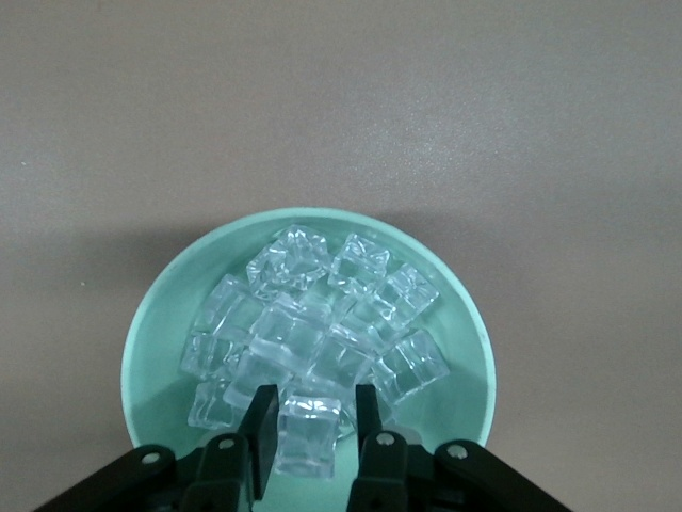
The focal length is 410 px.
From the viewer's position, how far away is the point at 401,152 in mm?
189

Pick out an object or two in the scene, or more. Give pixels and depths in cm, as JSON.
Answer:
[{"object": "ice", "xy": [320, 331], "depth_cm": 16.9}]

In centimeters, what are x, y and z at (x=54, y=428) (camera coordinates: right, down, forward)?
(-14.7, 8.7, 20.7)

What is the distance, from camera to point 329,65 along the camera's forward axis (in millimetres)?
184

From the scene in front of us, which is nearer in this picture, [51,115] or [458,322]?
[458,322]

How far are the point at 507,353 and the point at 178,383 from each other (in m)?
0.152

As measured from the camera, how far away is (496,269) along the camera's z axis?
0.196 metres

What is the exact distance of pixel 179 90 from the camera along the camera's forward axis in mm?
185

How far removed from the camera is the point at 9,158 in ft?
0.622

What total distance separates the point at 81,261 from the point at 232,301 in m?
0.086

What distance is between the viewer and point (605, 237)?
0.193m

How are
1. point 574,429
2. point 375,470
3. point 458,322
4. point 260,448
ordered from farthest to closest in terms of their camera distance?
1. point 574,429
2. point 458,322
3. point 260,448
4. point 375,470

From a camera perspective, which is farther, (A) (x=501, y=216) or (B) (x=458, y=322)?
(A) (x=501, y=216)

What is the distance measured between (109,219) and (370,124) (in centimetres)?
13.0

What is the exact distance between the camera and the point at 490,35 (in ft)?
0.596

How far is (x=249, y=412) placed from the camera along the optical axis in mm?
137

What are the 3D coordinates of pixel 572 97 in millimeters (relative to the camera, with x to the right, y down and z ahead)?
(104, -73, 185)

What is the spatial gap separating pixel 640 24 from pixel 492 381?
0.559 feet
